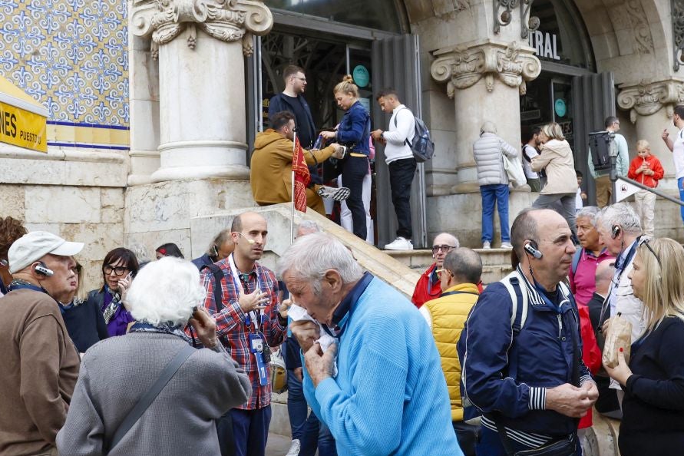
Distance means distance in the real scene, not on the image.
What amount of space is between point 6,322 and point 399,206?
706 cm

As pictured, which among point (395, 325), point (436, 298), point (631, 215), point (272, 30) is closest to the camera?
point (395, 325)

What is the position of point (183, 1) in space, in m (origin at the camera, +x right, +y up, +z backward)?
(-1.63, 2.33, -10.34)

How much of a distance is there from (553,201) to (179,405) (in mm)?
8884

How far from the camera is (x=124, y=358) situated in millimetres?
3314

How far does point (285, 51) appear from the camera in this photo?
42.1 ft

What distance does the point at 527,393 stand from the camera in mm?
3600

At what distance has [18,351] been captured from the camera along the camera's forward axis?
12.8 ft

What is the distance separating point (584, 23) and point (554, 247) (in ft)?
45.8

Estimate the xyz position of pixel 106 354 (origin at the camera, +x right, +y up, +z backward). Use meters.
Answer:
(-0.76, -0.41, -3.34)

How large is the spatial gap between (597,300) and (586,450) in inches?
40.7

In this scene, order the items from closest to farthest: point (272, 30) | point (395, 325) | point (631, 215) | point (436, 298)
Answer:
point (395, 325), point (436, 298), point (631, 215), point (272, 30)

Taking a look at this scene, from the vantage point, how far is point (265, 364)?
5412 millimetres

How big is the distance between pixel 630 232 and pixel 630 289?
51.5 inches

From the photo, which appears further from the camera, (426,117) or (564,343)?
(426,117)

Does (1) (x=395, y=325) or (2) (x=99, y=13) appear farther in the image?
(2) (x=99, y=13)

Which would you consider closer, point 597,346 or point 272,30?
point 597,346

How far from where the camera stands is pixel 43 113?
7.08 m

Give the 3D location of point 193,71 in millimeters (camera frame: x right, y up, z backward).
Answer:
(-1548, 1641, -10547)

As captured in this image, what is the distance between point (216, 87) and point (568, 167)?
4052mm

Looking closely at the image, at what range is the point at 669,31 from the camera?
1606 cm

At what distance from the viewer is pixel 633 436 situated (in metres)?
3.81

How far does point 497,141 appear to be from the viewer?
37.5 feet
